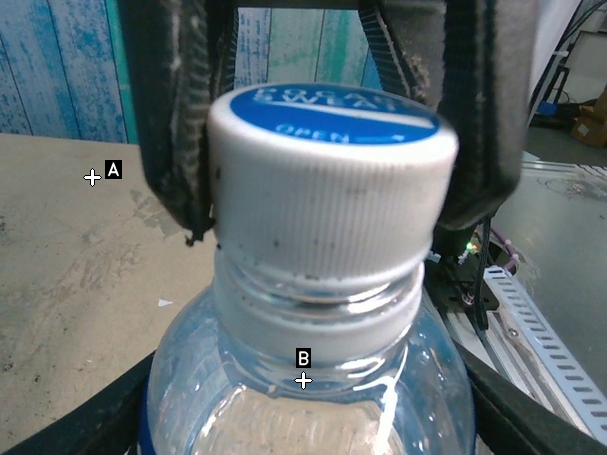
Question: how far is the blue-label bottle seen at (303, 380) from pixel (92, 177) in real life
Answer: 539 mm

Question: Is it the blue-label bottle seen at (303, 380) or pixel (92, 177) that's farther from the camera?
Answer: Probably pixel (92, 177).

